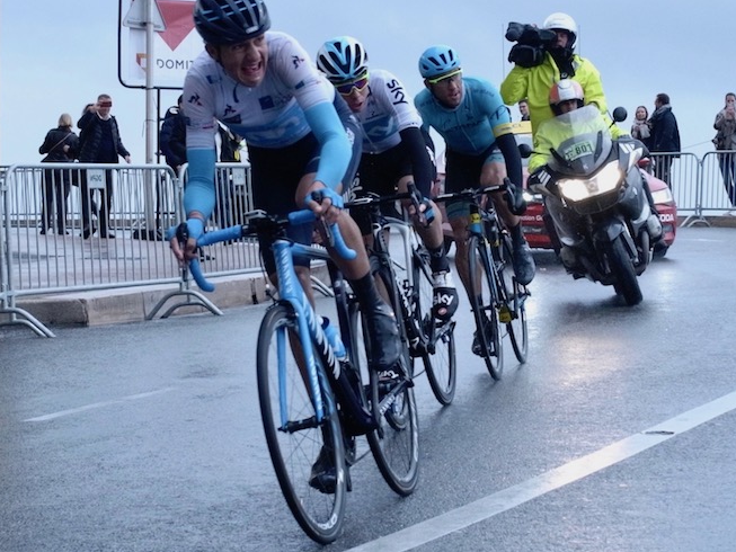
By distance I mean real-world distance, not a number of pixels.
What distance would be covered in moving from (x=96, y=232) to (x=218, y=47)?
919 centimetres

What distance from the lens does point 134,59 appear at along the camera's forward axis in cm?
2262

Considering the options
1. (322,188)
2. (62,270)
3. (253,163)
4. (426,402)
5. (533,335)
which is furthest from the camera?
(62,270)

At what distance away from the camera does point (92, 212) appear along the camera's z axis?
51.7 feet

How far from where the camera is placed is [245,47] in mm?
6622

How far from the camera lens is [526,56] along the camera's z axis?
44.3ft

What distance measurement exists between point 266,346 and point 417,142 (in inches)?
140

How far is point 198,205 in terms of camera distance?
6.66 meters

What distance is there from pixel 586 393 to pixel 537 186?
4946mm

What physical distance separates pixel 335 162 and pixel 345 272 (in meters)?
0.53

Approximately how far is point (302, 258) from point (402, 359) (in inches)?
31.5

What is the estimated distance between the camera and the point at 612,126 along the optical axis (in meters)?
14.8

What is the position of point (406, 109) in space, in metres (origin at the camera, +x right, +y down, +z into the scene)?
(0.19, -0.83, 9.62)

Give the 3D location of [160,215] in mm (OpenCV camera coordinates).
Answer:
(-1804, -524, 16819)

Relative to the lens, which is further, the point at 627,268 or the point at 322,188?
the point at 627,268

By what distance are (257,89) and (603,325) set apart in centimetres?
679

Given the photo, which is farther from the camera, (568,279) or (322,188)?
(568,279)

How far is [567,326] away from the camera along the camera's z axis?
13.3 m

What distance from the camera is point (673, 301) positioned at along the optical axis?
15015 mm

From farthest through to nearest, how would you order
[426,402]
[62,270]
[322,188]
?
[62,270] > [426,402] > [322,188]

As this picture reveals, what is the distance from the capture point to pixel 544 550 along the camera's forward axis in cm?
605

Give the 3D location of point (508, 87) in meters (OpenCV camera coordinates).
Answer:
(1.01, -1.35, 13.82)

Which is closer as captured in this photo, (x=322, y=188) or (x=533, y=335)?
(x=322, y=188)
